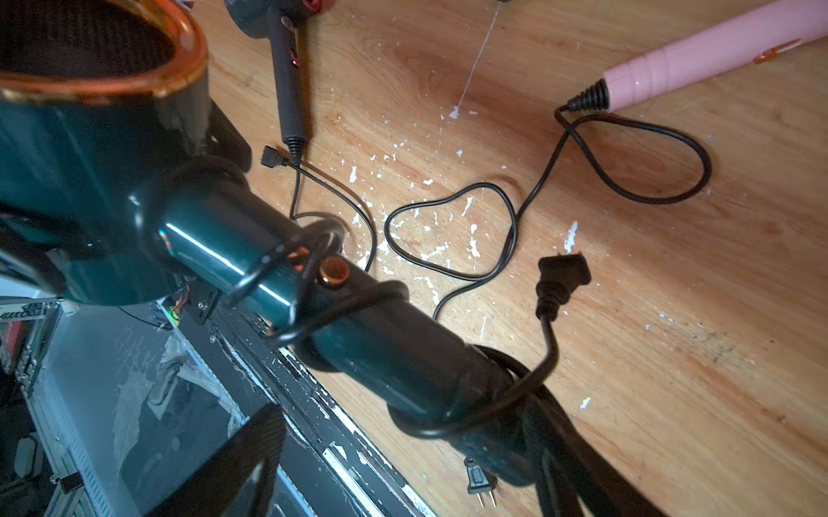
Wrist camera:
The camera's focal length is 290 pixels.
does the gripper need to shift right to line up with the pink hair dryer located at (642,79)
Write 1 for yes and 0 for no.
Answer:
1
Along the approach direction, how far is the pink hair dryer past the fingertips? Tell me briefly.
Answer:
Roughly 20.8 centimeters ahead of the tips.
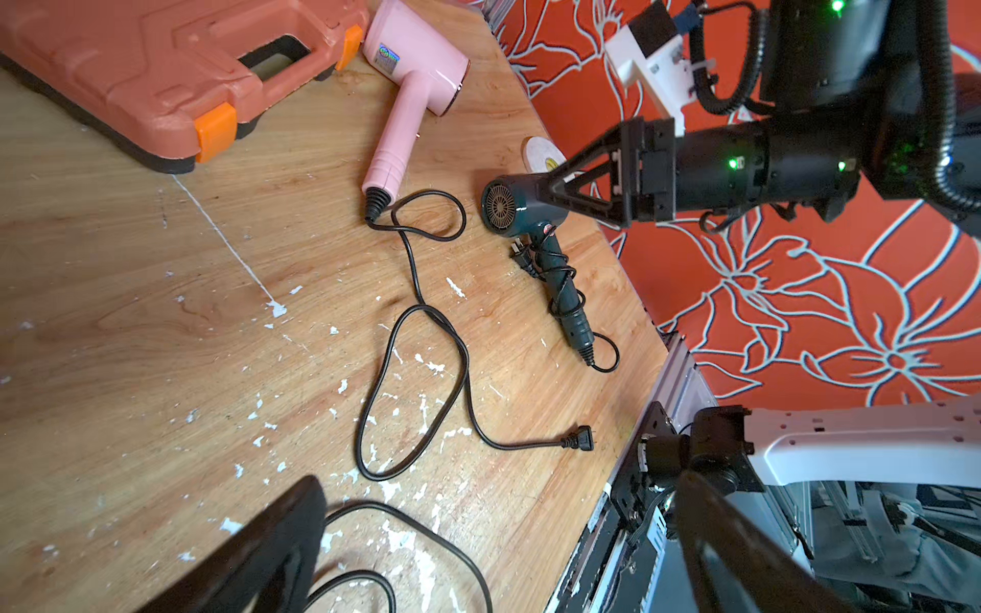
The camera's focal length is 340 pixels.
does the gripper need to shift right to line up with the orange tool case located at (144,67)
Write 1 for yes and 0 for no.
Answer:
0
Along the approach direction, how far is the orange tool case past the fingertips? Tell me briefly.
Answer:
Roughly 24.2 centimeters ahead of the tips.
